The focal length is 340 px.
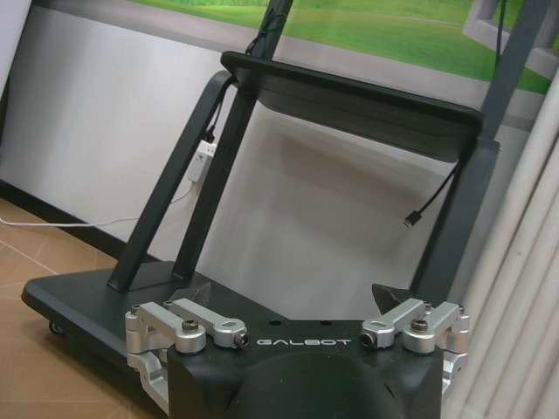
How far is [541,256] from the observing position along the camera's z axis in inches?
23.55

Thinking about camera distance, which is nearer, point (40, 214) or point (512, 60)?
point (512, 60)

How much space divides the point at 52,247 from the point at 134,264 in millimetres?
468

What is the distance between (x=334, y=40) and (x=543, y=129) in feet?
1.689

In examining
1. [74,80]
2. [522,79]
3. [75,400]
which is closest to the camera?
[75,400]

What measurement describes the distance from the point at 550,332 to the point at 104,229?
3.739ft

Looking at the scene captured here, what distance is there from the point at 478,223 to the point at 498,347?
0.258m

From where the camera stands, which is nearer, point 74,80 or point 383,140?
point 383,140

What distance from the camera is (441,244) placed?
515mm

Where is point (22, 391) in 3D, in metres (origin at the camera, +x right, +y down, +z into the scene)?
(-0.343, 0.244, 0.464)

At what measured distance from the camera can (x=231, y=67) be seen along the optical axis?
2.172 ft

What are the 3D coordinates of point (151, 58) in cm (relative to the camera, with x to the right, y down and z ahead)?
(-37.9, -47.8, 104.8)

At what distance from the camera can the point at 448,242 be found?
0.514m

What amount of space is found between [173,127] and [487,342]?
0.935 meters

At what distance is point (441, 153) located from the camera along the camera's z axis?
0.682 meters

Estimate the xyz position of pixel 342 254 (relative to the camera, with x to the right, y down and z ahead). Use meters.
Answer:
(0.170, 0.104, 0.853)

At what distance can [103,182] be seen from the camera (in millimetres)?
1087

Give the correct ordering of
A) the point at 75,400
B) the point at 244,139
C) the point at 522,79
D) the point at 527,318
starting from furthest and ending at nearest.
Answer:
the point at 244,139, the point at 522,79, the point at 527,318, the point at 75,400

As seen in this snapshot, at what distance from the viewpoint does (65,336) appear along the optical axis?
60.6 centimetres

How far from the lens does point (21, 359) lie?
51.8cm

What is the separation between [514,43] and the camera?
25.10 inches

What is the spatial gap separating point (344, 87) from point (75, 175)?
96.0cm
